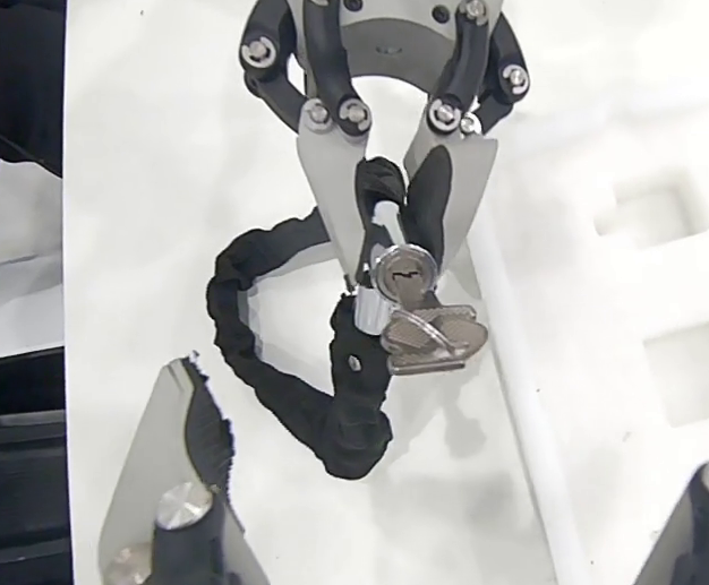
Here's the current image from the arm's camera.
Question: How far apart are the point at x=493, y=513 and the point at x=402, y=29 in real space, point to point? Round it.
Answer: About 0.25 m.

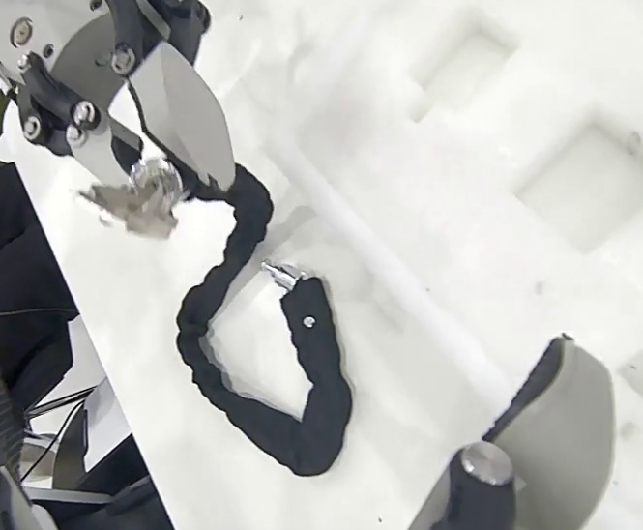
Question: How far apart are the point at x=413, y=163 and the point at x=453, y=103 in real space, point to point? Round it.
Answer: About 0.04 m.

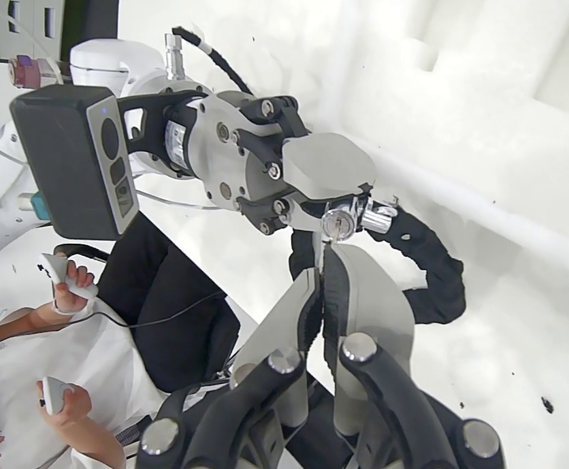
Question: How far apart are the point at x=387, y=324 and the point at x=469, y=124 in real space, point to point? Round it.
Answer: About 0.17 m.

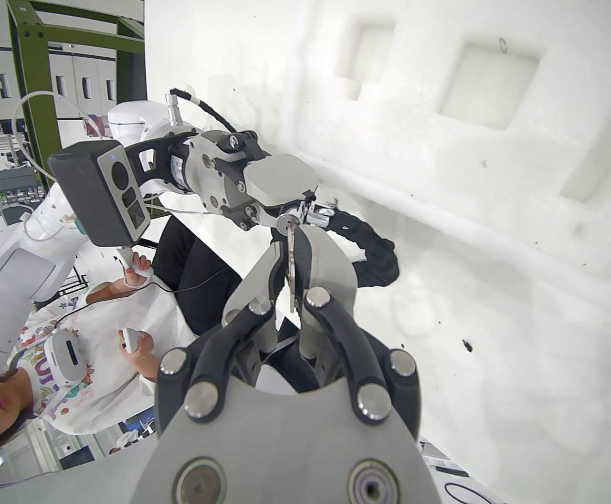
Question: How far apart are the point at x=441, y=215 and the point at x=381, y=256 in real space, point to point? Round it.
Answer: About 0.06 m.

